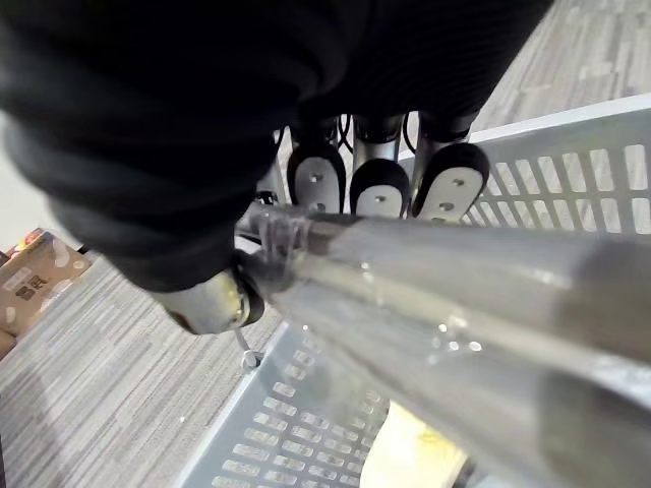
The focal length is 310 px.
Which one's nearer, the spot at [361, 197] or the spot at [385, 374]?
The spot at [385, 374] is closest.
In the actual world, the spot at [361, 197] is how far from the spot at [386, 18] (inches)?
Roughly 2.3 inches.
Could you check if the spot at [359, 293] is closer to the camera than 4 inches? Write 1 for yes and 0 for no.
1
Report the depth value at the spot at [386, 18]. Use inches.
I'd estimate 2.0 inches.
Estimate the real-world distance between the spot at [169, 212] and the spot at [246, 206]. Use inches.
Approximately 0.8 inches.
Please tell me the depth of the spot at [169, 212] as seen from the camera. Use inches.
The camera is 2.4 inches from the spot at [169, 212].
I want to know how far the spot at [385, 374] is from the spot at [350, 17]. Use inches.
Roughly 2.7 inches in a straight line.
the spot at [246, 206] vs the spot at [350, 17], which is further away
I'd go with the spot at [246, 206].
